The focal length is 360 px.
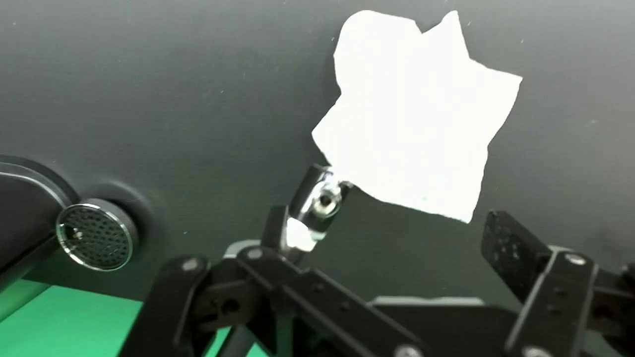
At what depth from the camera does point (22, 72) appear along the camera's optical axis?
0.379 metres

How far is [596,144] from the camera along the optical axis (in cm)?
35.1

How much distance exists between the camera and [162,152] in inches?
15.82

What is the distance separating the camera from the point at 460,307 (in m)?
0.095

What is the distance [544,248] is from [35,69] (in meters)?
0.468

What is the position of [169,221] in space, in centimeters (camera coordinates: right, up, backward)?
(-18.1, -5.0, -44.1)

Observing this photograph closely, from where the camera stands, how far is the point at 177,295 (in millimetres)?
94

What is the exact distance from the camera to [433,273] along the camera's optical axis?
434 millimetres

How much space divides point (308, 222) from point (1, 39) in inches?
14.90

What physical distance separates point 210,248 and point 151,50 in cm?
23.4

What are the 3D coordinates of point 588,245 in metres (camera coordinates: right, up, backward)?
(0.293, -0.071, -0.397)

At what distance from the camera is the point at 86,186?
432mm

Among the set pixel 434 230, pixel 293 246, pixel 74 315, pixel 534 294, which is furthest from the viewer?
pixel 74 315

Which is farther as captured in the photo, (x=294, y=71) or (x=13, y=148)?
(x=13, y=148)

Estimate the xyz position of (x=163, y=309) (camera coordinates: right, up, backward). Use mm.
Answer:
(-38, -32, -89)

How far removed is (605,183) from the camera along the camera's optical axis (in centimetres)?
36.6

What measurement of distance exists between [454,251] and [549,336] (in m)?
0.364

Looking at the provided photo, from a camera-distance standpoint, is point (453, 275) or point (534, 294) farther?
point (453, 275)

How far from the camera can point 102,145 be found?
1.331ft

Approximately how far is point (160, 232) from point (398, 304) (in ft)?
1.366

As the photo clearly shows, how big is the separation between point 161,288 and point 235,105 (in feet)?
0.971

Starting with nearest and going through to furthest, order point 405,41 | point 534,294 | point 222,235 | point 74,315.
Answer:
point 534,294 < point 405,41 < point 222,235 < point 74,315

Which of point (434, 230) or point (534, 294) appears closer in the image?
point (534, 294)
